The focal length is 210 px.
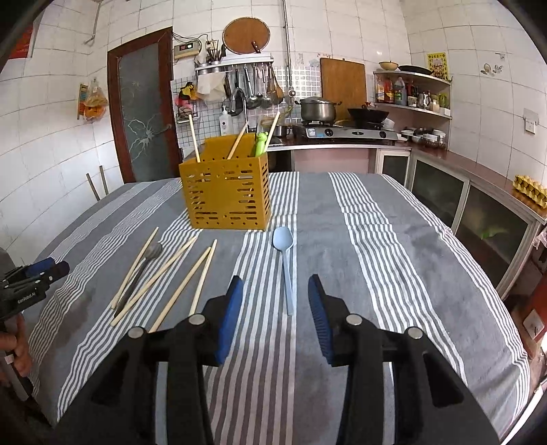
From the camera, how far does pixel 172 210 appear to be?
465mm

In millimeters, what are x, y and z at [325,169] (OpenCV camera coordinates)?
(319, -344, 1251)

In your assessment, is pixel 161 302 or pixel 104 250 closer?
pixel 161 302

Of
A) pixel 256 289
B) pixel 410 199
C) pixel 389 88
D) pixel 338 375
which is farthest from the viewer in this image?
pixel 389 88

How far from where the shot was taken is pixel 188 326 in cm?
7.1

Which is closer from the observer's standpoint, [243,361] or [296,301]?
[243,361]

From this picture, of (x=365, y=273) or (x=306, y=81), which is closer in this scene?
(x=365, y=273)

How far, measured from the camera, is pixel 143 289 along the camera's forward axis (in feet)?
0.806

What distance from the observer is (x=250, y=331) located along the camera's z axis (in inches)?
7.82

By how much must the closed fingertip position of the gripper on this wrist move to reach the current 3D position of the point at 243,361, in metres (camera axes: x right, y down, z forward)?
(-0.030, 0.093, 0.039)

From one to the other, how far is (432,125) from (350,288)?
80.59 inches

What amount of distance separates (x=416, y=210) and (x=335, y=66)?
1615mm

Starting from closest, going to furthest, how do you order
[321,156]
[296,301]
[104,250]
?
[296,301]
[104,250]
[321,156]

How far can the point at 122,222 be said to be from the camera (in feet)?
1.415

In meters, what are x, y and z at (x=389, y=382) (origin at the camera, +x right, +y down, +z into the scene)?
(0.108, 0.148, 0.133)

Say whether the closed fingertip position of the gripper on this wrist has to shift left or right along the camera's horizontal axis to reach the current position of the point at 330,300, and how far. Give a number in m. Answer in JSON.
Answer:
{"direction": "right", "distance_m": 0.025}

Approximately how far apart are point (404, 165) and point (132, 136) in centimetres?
219.4

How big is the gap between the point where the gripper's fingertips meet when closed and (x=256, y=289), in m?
0.132

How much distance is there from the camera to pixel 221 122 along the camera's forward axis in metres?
1.432

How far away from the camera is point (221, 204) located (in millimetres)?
358

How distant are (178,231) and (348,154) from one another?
3.836ft

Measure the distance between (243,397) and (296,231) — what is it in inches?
10.55

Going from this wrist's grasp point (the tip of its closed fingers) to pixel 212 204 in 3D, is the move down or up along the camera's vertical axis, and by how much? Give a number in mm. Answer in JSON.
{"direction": "up", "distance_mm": 72}

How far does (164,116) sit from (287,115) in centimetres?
99.6

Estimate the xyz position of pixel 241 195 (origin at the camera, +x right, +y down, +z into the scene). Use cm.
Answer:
(-5.4, -4.9, 34.5)

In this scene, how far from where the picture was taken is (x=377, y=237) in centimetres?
31.9

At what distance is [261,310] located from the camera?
223mm
